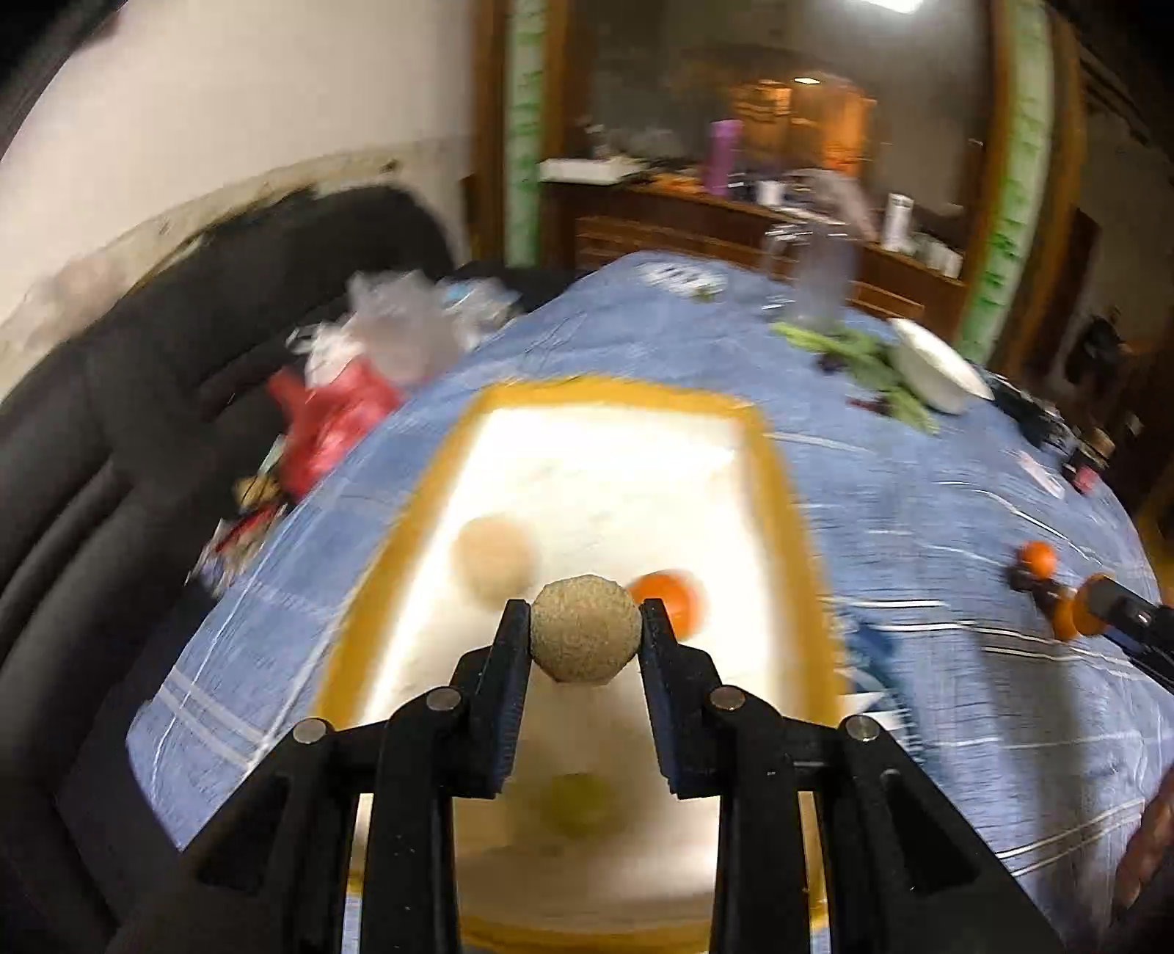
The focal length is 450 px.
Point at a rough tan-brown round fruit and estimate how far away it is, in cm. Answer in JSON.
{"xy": [585, 630], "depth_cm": 11.1}
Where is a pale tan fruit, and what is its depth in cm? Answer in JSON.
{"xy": [494, 558], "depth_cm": 19.6}
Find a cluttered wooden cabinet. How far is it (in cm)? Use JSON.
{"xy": [734, 221], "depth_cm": 94.2}
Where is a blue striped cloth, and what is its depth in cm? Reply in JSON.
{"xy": [918, 514], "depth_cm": 26.4}
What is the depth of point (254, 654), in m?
0.16
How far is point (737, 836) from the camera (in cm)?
4.7
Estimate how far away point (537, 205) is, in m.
1.16
